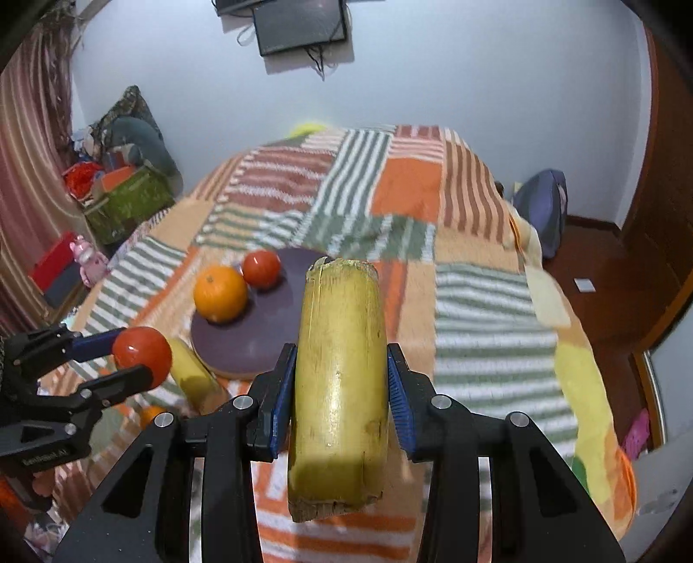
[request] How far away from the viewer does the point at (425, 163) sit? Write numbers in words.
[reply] forty-six centimetres
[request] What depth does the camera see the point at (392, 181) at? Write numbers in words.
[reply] forty-four centimetres
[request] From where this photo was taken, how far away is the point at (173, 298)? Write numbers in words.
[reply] thirty-five centimetres
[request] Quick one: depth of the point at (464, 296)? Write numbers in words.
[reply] twenty-seven centimetres
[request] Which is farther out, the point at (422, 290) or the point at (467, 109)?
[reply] the point at (467, 109)
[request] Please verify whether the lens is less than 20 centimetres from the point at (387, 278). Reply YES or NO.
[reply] NO
